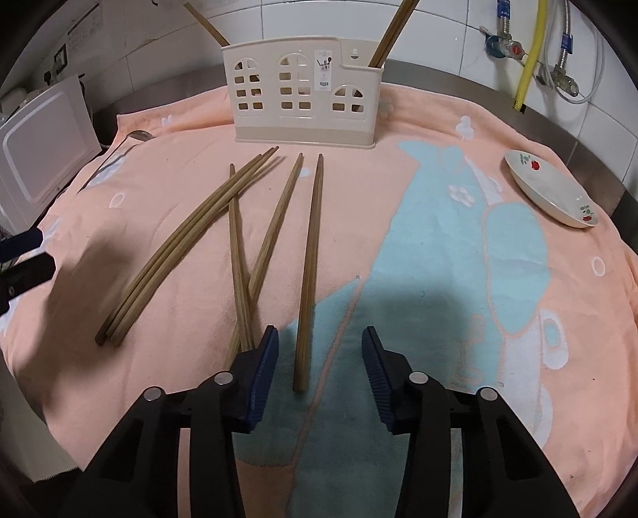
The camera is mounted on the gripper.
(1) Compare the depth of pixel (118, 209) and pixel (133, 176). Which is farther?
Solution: Pixel (133, 176)
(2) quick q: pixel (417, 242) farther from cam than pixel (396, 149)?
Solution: No
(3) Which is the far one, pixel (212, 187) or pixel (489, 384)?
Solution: Pixel (212, 187)
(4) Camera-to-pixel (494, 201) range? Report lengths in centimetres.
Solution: ~22.2 centimetres
